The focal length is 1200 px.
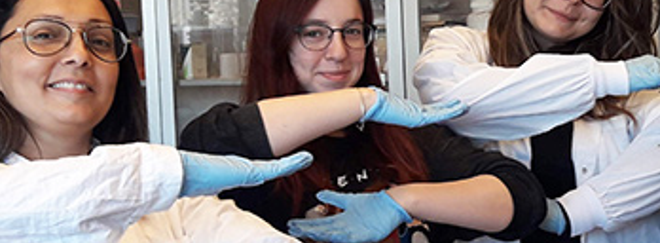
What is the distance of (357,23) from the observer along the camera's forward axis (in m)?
1.70

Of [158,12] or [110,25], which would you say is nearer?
[110,25]

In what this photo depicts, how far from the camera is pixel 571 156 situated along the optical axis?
1829mm

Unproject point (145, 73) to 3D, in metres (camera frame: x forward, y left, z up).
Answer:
(4.06, 0.61, 0.16)

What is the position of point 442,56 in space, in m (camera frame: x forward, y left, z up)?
(1.86, -0.17, 0.10)

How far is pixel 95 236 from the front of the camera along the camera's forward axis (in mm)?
1171

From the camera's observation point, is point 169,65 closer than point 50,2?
No

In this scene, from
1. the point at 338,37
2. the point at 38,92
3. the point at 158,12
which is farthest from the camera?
the point at 158,12

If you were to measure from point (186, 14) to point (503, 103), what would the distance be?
2484 mm

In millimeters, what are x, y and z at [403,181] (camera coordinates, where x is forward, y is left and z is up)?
(1692, -103, -84)

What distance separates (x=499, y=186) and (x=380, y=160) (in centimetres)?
19

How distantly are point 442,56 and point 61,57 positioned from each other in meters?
0.66

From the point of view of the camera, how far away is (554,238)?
182 centimetres

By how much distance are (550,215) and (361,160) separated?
0.29 meters

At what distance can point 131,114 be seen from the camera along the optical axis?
1.54m

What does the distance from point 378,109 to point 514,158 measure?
34 cm

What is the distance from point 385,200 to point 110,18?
1.36 ft

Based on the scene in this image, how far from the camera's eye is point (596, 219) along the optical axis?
5.61ft

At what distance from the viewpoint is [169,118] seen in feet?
13.1

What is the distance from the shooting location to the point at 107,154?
3.83ft

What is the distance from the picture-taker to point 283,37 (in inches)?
66.4

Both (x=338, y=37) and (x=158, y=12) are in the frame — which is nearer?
(x=338, y=37)

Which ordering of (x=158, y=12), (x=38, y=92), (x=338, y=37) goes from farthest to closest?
(x=158, y=12), (x=338, y=37), (x=38, y=92)
